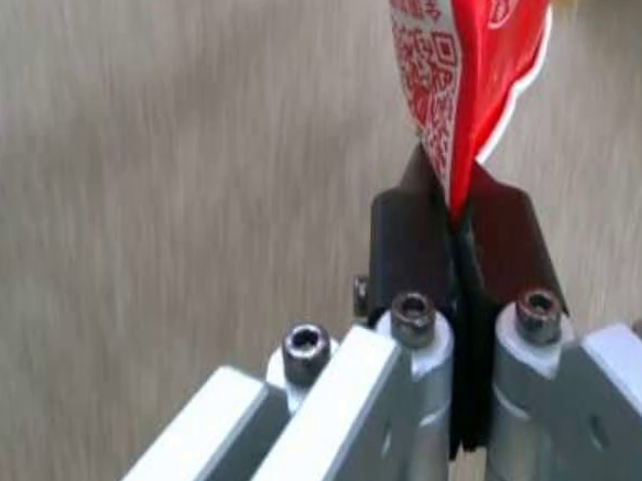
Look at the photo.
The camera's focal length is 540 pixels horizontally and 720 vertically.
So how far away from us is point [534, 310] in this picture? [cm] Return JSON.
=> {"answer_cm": 9.0}
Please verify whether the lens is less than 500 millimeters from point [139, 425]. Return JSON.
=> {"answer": true}
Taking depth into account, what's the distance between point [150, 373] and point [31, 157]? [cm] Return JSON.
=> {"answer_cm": 8.2}
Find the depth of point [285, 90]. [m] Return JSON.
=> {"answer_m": 0.289}
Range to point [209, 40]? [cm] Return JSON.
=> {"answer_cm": 28.2}
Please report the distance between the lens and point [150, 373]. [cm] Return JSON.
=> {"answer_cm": 22.0}
